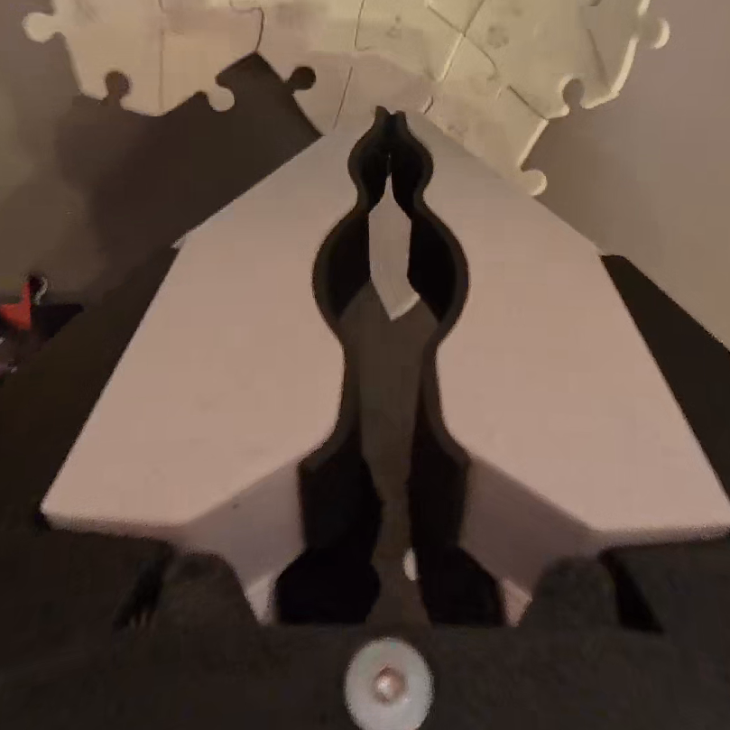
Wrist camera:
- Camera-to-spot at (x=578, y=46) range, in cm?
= 12.7
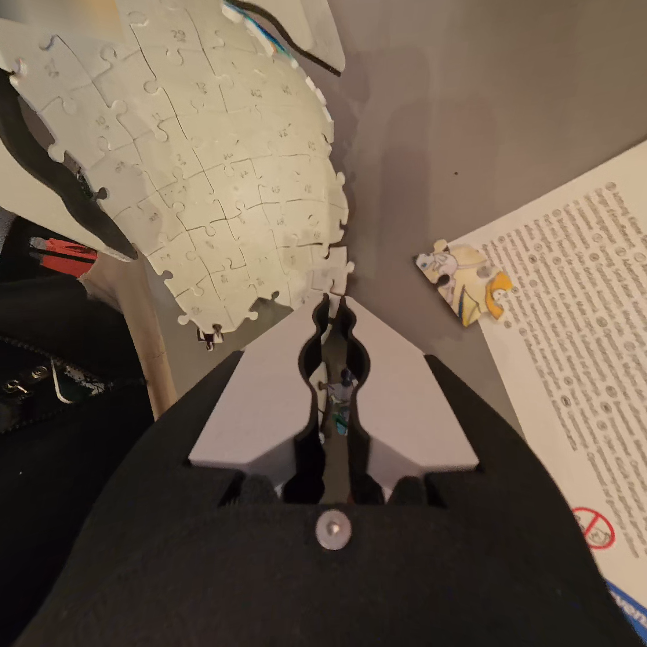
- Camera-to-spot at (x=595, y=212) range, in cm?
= 10.0
